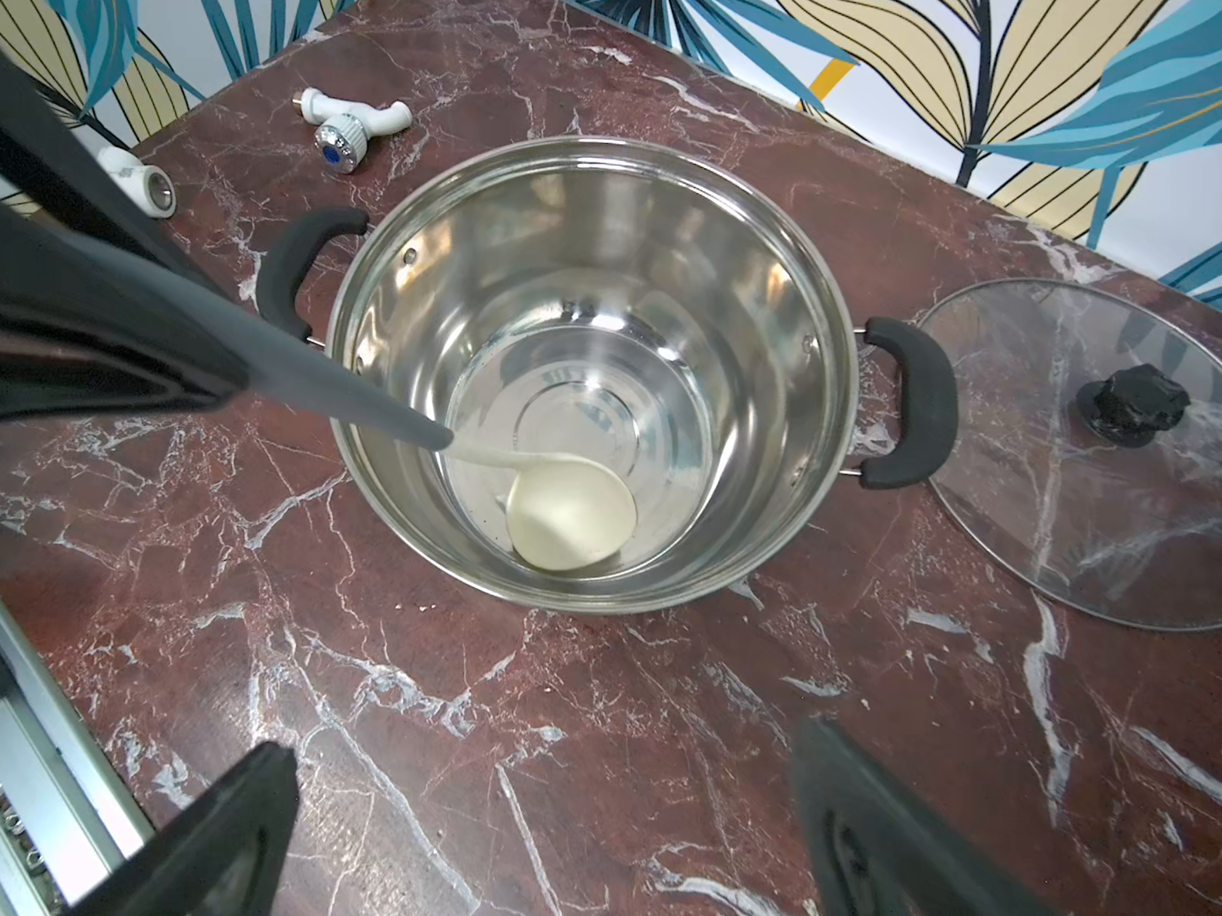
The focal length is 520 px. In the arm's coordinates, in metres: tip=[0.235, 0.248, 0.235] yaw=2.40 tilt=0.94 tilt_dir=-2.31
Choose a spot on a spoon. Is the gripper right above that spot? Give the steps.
Spoon: pixel (572, 504)
Going straight down, the gripper lands at: (544, 739)
Gap right in the image ≈ 0.015 m
Gap up in the image ≈ 0.115 m
Image right, in the arm's axes = (cos(yaw), sin(yaw)) = (cos(2.40), sin(2.40)) = (-0.737, 0.675)
Image up, in the arm's axes = (-sin(yaw), cos(yaw)) = (-0.675, -0.737)
Move = gap right × image right + gap up × image up = 0.015 × (-0.737, 0.675) + 0.115 × (-0.675, -0.737) = (-0.089, -0.075) m
New position = tip + move = (0.235, 0.248) + (-0.089, -0.075) = (0.146, 0.173) m
Length of the move = √((-0.089)² + (-0.075)²) = 0.116 m
Lined up (within 0.02 m)? 0.116 ≥ 0.02, so no
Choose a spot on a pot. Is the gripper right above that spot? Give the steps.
Pot: pixel (587, 299)
Going straight down, the gripper lands at: (544, 739)
Gap right in the image ≈ 0.028 m
Gap up in the image ≈ 0.261 m
Image right, in the arm's axes = (cos(yaw), sin(yaw)) = (cos(2.40), sin(2.40)) = (-0.737, 0.675)
Image up, in the arm's axes = (-sin(yaw), cos(yaw)) = (-0.675, -0.737)
Move = gap right × image right + gap up × image up = 0.028 × (-0.737, 0.675) + 0.261 × (-0.675, -0.737) = (-0.197, -0.173) m
New position = tip + move = (0.235, 0.248) + (-0.197, -0.173) = (0.038, 0.075) m
Length of the move = √((-0.197)² + (-0.173)²) = 0.262 m
Lined up (within 0.02 m)? 0.262 ≥ 0.02, so no
